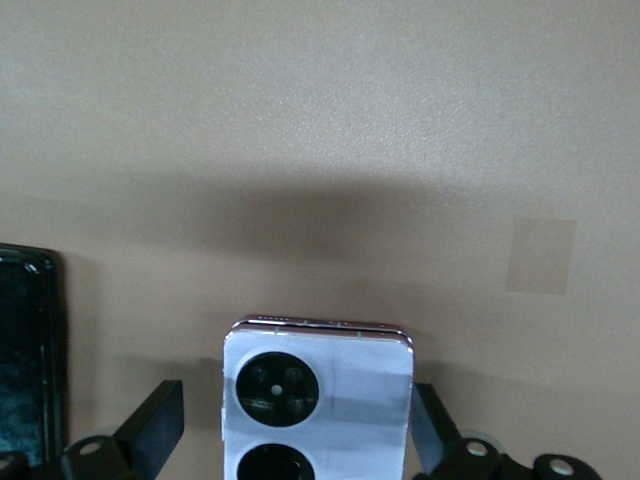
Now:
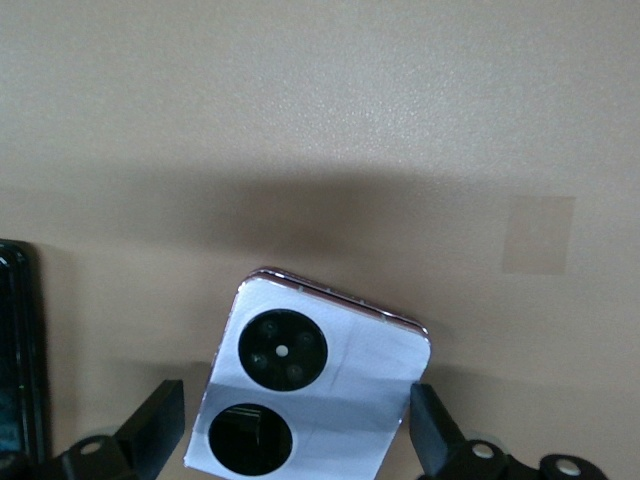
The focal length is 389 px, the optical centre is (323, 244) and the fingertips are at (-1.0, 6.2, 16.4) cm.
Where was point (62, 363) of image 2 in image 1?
[82, 365]
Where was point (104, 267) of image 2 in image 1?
[124, 275]
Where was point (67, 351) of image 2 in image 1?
[87, 353]
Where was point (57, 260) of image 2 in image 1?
[81, 268]
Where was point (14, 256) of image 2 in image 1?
[42, 263]
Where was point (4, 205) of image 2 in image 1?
[33, 215]
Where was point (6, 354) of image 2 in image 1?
[31, 355]
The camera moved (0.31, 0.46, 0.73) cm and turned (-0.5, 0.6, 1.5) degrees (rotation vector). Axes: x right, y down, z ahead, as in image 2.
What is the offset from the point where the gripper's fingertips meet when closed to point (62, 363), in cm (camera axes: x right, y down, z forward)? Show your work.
Match in image 1: (82, 365)
Lens distortion: small
Without the rotation = (82, 365) rotated by (0.5, -0.6, -1.5) degrees = (80, 368)
Shift in x = 80 - 62 = 18 px
Pixels from centre = 80 - 323 = -243 px
Depth = (focal length * move right - pixels from centre * move ahead) / shift = (389 * 0.31 - (-243) * 0.73) / 18 = (120.59 - (-177.39)) / 18 = 297.98 / 18 = 16.6 cm
Right of the camera ~ -11.3 cm
Down from the camera ~ 5.2 cm
Offset = (right, down, depth) - fingertips = (-11.3, 5.2, 16.6) - (-1.0, 6.2, 16.4) = (-10.3, -1.0, 0.2) cm
Would the fingertips close on that exact spot? no
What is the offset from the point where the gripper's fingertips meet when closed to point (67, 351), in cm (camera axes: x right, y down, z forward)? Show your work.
Match in image 1: (87, 353)
Lens distortion: small
Without the rotation = (87, 353) rotated by (0.5, -0.6, -1.5) degrees = (85, 356)
Shift in x = 85 - 67 = 18 px
Pixels from centre = 85 - 323 = -238 px
Depth = (focal length * move right - pixels from centre * move ahead) / shift = (389 * 0.31 - (-238) * 0.73) / 18 = (120.59 - (-173.74)) / 18 = 294.33 / 18 = 16.4 cm
Right of the camera = (x - centre x) * depth / focal length = (67 - 323) * 16.4 / 389 = -10.8 cm
Down from the camera = (y - centre y) * depth / focal length = (351 - 244) * 16.4 / 389 = 4.5 cm
Offset = (right, down, depth) - fingertips = (-10.8, 4.5, 16.4) - (-1.0, 6.2, 16.4) = (-9.8, -1.7, 0.0) cm
Would the fingertips close on that exact spot? no
